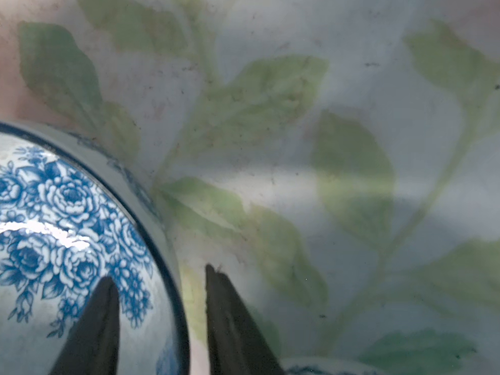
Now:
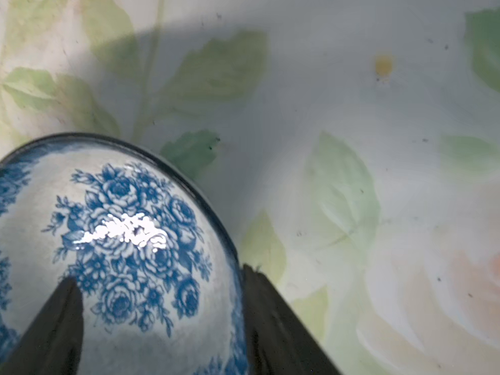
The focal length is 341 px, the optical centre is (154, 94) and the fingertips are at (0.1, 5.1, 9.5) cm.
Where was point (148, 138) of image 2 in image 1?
[368, 318]
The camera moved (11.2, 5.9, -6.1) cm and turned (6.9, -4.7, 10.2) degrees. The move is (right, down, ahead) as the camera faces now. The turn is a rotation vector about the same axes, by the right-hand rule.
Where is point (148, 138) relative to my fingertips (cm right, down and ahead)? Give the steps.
Same point in image 1: (368, 318)
Lens distortion: small
Without the rotation = (368, 318) rotated by (-6.9, 4.7, -10.2) degrees = (479, 347)
Shift in x = 479 - 148 = 331 px
Pixels from centre = 479 - 154 = 325 px
Depth = (focal length * move right - pixels from centre * move ahead) / shift = (341 * 11.2 - 325 * (-6.1)) / 331 = (3819.2 - (-1982.5)) / 331 = 5801.7 / 331 = 17.5 cm
Right of the camera ~ -0.3 cm
Down from the camera ~ 2.1 cm
From the fingertips = (right, down, depth) - fingertips = (-0.3, 2.1, 17.5) - (0.1, 5.1, 9.5) = (-0.4, -3.0, 8.0) cm
Between the fingers? no
